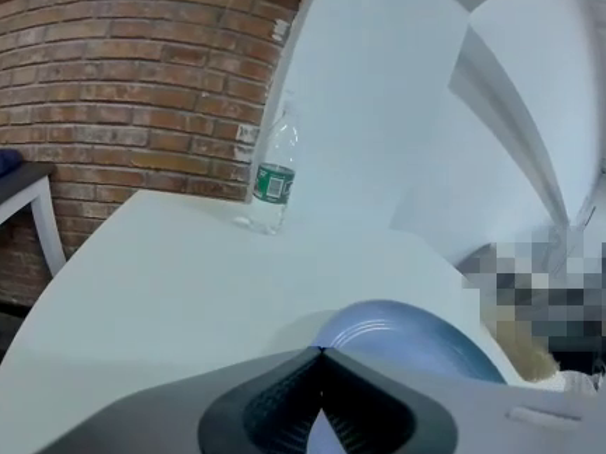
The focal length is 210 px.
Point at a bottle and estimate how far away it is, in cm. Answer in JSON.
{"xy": [275, 175], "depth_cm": 32.3}
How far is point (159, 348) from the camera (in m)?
0.151
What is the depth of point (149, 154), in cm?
46.8
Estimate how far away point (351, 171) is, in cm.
51.5
